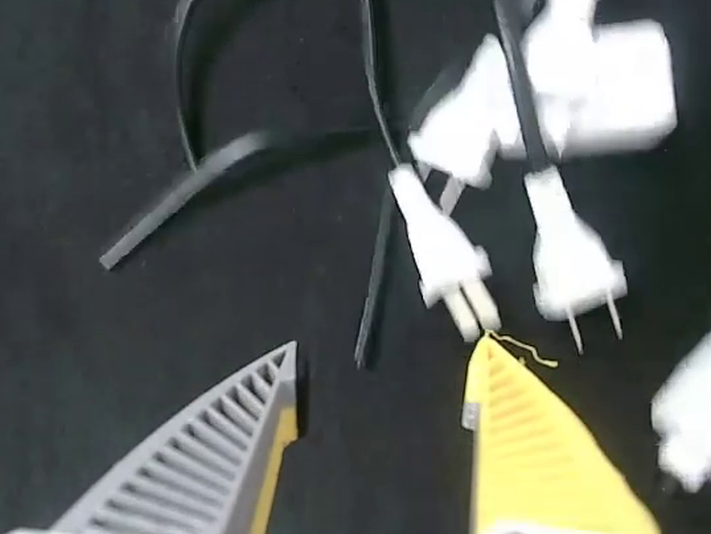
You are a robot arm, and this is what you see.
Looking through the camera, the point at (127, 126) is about 197 mm away.
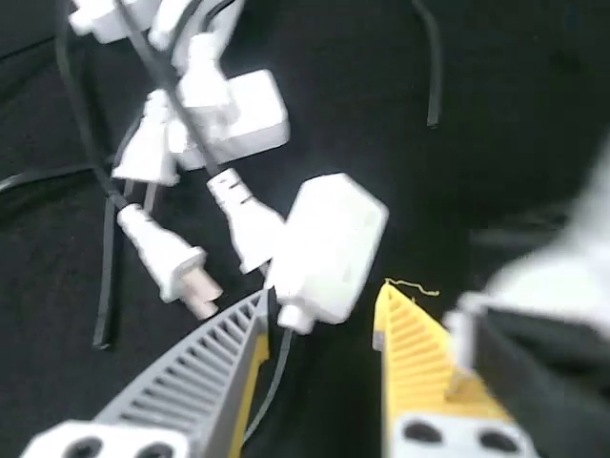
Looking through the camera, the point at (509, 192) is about 194 mm away.
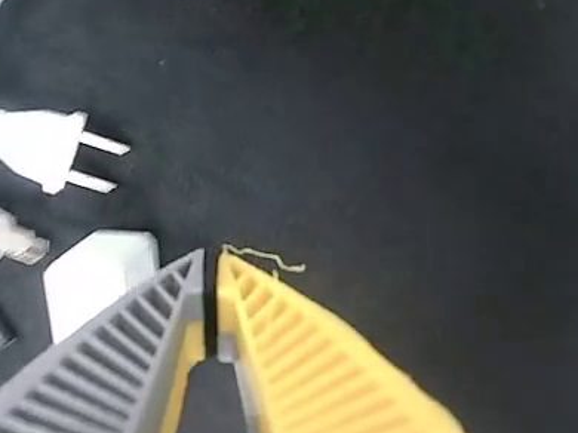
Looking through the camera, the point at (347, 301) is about 206 mm away.
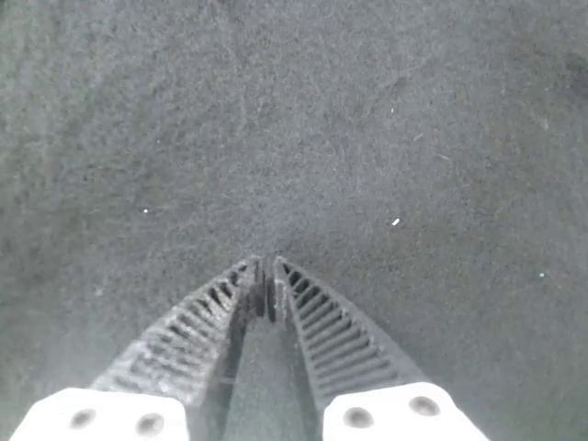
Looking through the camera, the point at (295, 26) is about 142 mm away.
